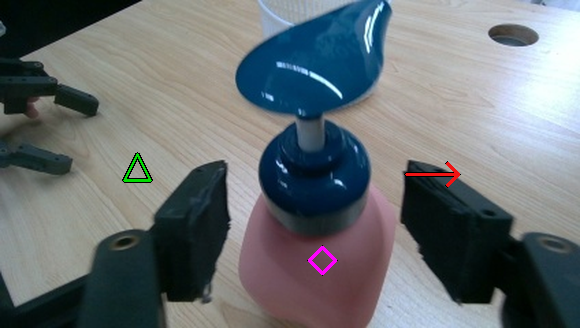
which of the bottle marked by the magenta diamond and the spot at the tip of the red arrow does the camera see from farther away spot at the tip of the red arrow
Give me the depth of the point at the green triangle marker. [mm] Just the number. 282
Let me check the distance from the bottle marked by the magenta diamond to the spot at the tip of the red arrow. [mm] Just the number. 172
